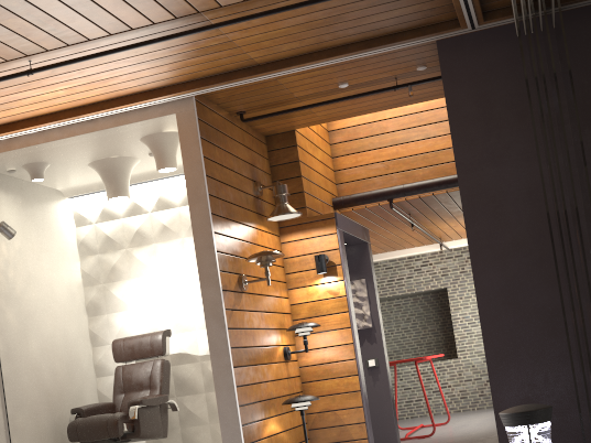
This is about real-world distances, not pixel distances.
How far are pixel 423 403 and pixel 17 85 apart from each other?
1082cm

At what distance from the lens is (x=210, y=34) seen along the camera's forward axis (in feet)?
19.3

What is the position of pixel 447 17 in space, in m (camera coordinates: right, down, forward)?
(0.94, -1.26, 6.20)

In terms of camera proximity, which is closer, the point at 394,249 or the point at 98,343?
the point at 98,343

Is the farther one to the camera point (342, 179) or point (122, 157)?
point (342, 179)

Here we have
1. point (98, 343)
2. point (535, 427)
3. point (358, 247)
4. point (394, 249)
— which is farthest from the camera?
point (394, 249)

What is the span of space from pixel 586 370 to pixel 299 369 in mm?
2796

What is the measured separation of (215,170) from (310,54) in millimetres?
1118

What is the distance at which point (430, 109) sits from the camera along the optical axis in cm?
959

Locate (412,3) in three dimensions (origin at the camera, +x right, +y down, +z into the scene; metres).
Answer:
(0.69, -1.27, 5.88)

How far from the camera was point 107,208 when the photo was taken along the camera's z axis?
28.7 feet

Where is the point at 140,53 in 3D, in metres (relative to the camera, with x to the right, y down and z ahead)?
(-0.94, -1.00, 6.02)

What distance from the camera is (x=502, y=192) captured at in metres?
6.36

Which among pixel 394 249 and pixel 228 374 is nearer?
pixel 228 374

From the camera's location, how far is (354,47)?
6410mm

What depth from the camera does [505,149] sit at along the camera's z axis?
6387 millimetres

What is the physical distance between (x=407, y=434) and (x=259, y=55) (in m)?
6.80

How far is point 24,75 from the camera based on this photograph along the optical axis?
5.87m

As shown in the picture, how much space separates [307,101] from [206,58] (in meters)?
1.48

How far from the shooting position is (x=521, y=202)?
6322mm

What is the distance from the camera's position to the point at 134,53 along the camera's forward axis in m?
6.01

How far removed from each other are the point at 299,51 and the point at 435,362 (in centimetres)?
1008

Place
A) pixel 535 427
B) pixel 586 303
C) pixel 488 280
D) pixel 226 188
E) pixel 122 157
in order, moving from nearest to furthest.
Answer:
1. pixel 535 427
2. pixel 586 303
3. pixel 488 280
4. pixel 226 188
5. pixel 122 157
